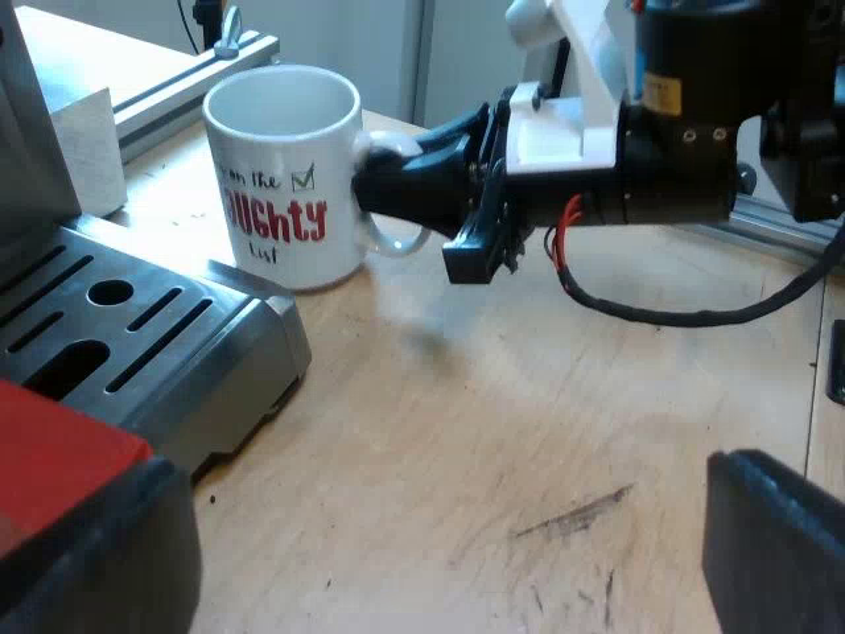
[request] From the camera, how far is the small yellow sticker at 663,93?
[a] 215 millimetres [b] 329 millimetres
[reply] b
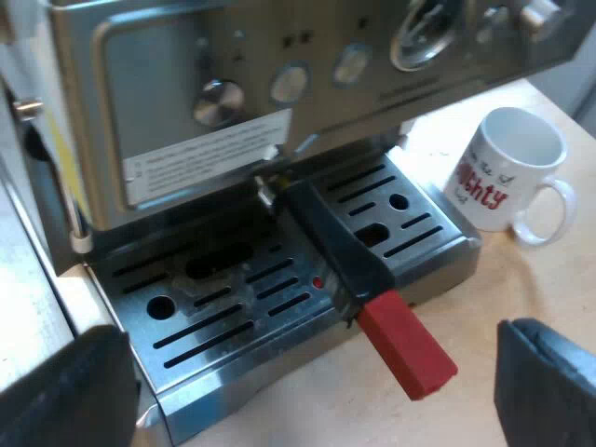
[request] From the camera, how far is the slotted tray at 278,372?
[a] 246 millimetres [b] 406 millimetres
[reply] b
